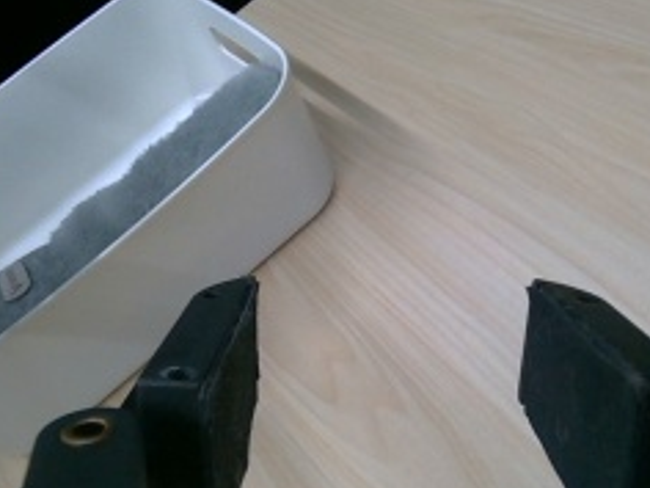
The spot at pixel <397, 318> nearer to the lens than the spot at pixel <466, 45>? Reply YES or NO. YES
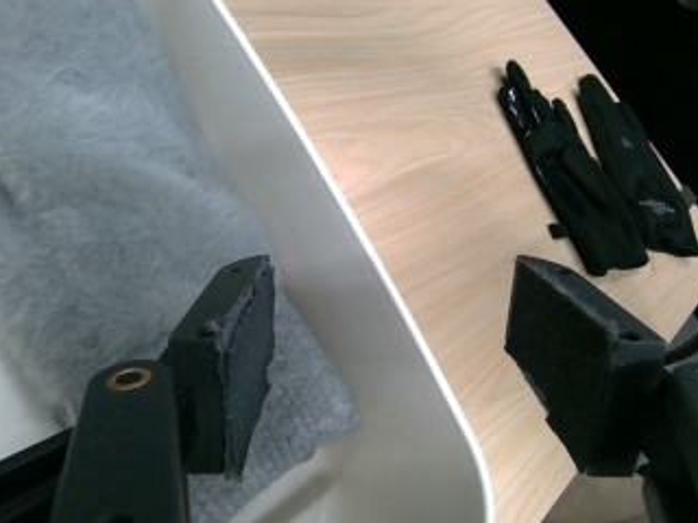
The spot at pixel <555, 412> nearer to the lens than the mitten near <53, 184>? Reply YES or NO. YES
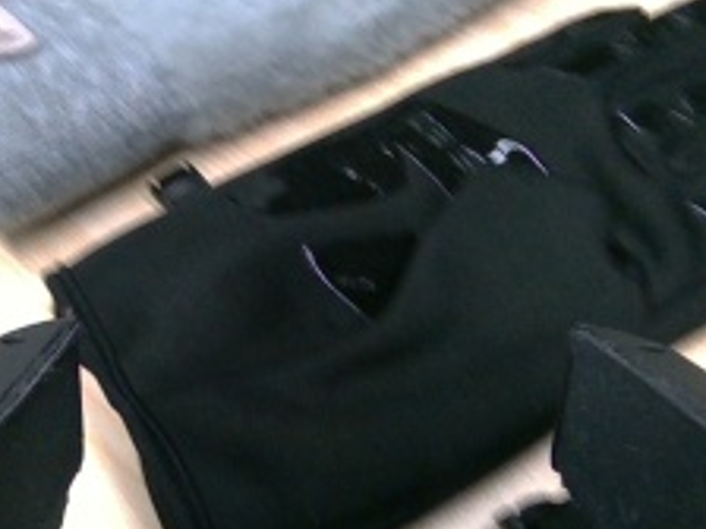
The spot at pixel <537, 86> nearer to the lens than the black glove near <436, 294>? Reply YES or NO. NO
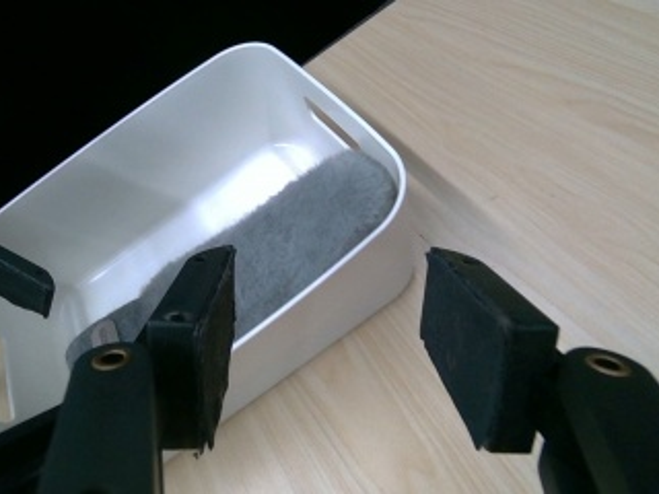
The bin near <106, 173> nearer to the lens than the mitten near <303, 229>? Reply YES or NO. NO
